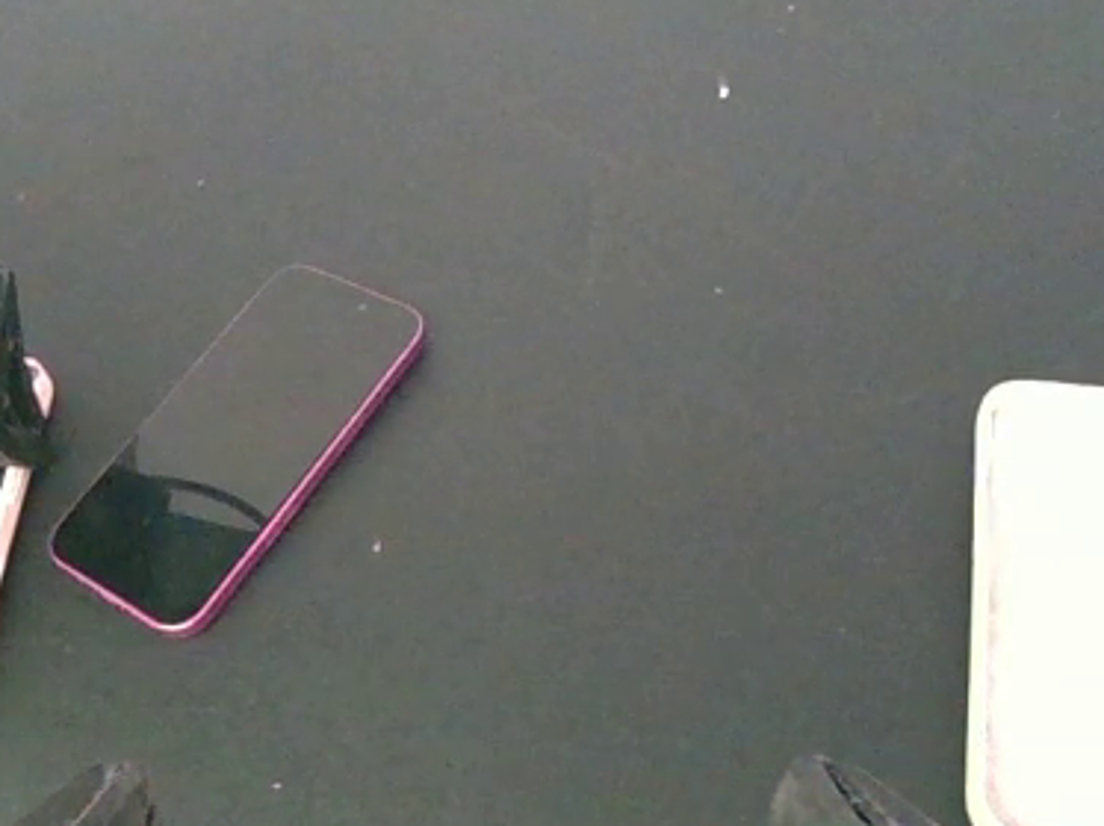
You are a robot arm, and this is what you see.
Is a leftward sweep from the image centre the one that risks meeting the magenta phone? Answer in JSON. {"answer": "yes"}
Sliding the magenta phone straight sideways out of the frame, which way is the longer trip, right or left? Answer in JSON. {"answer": "right"}
